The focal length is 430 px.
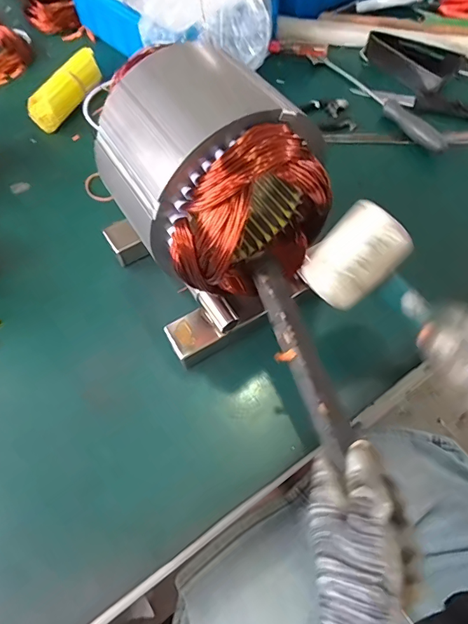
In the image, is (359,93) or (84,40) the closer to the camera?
(359,93)

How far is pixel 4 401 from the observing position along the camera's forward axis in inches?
15.22

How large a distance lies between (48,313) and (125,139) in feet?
0.680

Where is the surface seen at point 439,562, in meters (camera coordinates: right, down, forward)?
(0.193, 0.234, 0.399)

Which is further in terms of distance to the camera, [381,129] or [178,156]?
[381,129]

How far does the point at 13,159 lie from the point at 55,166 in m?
0.073

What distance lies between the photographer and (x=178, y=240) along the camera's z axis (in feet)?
0.990

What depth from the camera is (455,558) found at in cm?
40.2

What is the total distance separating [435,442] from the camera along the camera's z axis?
0.574 metres

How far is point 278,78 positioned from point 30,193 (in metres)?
0.368

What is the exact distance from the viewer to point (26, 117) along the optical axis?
1.901 ft

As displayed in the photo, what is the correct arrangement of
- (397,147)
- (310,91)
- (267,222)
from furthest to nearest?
(310,91), (397,147), (267,222)

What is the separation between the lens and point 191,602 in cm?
43.3

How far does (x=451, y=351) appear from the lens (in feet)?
1.049

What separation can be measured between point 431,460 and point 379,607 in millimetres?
333

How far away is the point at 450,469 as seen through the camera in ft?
1.707

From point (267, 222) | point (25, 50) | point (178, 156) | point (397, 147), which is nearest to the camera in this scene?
point (178, 156)

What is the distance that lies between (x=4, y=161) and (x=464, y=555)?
0.680m

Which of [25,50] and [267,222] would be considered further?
[25,50]

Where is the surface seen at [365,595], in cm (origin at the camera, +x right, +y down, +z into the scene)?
(7.5, 16.1, 24.2)

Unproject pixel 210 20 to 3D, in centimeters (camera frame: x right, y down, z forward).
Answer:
(-2.9, -34.9, 51.0)

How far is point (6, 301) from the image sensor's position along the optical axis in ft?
1.425

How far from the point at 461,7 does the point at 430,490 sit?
0.673 meters
